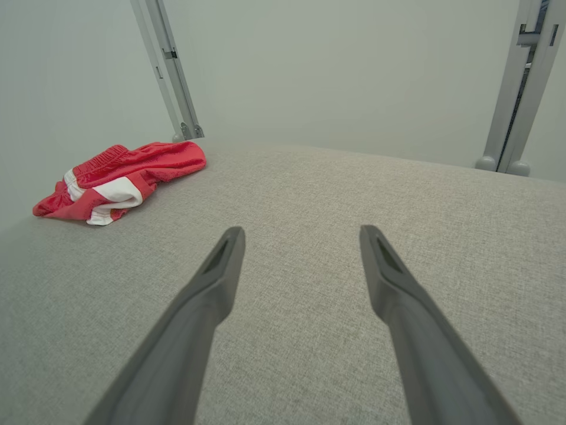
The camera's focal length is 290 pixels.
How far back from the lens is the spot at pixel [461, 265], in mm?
227 millimetres

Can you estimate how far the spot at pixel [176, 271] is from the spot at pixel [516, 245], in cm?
29.9 centimetres

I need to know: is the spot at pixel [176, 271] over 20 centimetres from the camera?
yes

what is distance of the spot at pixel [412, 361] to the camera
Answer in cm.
6.7 centimetres

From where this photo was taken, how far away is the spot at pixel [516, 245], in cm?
23.6 centimetres

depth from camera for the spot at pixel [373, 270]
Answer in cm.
9.0 centimetres

